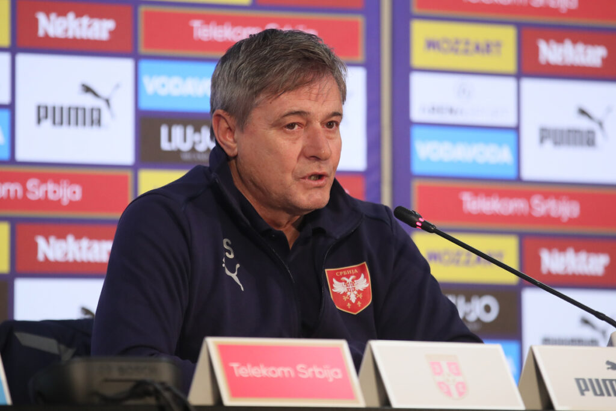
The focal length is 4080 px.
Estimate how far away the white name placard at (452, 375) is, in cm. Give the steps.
Endpoints: (358, 373), (513, 378)
Actual size ~ 18.9 cm
Size in the image = sqrt((513 - 358)**2 + (378 - 373)**2) = 155 px
Distance from the camera = focal length * actual size / size in the image = 4080 * 18.9 / 155 = 497.5 cm
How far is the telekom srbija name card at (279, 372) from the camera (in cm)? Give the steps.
Endpoints: (215, 372), (355, 372)
Actual size ~ 17.0 cm
Size in the image = 355 - 215 = 140 px
Distance from the camera = focal length * actual size / size in the image = 4080 * 17.0 / 140 = 495.4 cm
